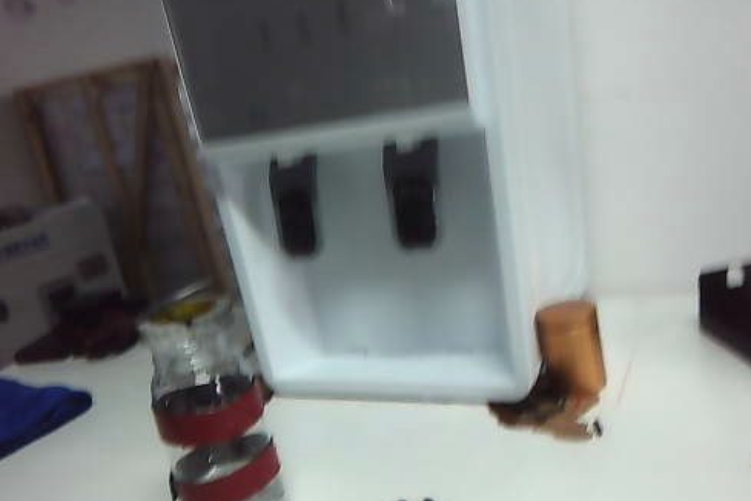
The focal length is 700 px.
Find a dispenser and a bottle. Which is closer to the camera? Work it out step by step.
Dispenser: at (364, 185), depth ≈ 55.7 cm
Bottle: at (212, 415), depth ≈ 41.2 cm
Compare the depths: 41.2 < 55.7
Closer: bottle
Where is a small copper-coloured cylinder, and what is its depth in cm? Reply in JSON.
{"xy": [573, 346], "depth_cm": 52.9}
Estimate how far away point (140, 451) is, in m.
0.587
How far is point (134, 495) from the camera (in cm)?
52.0
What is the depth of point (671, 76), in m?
0.632
